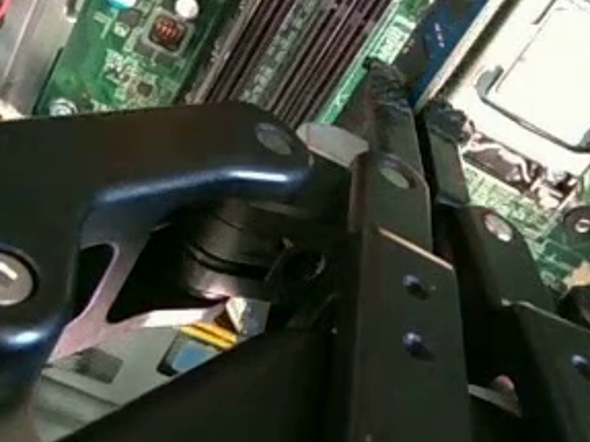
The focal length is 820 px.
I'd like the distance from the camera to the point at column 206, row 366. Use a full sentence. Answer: From the lens, the point at column 206, row 366 is about 0.080 meters away.
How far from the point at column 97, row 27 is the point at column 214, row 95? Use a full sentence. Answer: The 3D distance between the point at column 214, row 95 and the point at column 97, row 27 comes to 0.035 meters.
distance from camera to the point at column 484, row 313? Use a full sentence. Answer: The distance between the lens and the point at column 484, row 313 is 0.106 meters.
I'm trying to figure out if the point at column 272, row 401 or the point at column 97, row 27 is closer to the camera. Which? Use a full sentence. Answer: In this photo, of the point at column 272, row 401 and the point at column 97, row 27, the one closer to the camera is the point at column 272, row 401.
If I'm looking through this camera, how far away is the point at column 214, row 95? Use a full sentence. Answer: Relative to the camera, the point at column 214, row 95 sits at a depth of 0.218 meters.
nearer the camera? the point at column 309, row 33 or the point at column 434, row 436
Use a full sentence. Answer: Looking at the point at column 309, row 33 and the point at column 434, row 436, what sits nearer the lens is the point at column 434, row 436.
